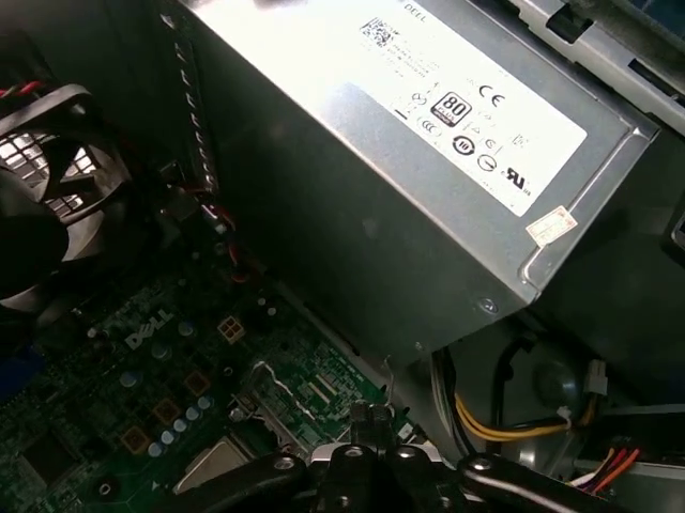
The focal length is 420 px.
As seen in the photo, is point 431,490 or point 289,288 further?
point 289,288

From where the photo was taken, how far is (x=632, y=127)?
0.13 metres

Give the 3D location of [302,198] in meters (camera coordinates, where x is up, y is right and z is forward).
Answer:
(0.024, -0.015, 0.158)

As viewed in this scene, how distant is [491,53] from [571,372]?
20.8 cm

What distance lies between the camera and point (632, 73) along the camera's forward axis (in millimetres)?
129

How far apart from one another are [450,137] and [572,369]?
208 mm

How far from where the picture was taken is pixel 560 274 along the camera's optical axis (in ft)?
0.76

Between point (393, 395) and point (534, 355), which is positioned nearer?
point (393, 395)

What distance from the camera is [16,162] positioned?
0.14 m

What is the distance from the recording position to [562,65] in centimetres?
13.8

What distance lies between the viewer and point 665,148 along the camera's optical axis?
14.2 cm

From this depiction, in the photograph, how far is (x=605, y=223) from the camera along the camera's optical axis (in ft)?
0.62

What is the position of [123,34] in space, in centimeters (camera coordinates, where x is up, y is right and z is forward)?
(7.6, -7.3, 14.0)

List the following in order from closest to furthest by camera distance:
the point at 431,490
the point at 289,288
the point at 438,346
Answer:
the point at 431,490
the point at 438,346
the point at 289,288

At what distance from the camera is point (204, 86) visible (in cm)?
15.1

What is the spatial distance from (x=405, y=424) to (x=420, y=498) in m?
0.15

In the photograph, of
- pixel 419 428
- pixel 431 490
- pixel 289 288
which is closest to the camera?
pixel 431 490

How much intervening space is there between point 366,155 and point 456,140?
0.03 meters

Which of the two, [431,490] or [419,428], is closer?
[431,490]

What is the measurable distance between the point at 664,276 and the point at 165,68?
0.739 feet

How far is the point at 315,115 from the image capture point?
117 mm

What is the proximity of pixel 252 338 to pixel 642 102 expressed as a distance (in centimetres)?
19.7

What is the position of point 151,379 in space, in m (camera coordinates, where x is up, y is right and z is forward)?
(-0.060, -0.097, 0.214)
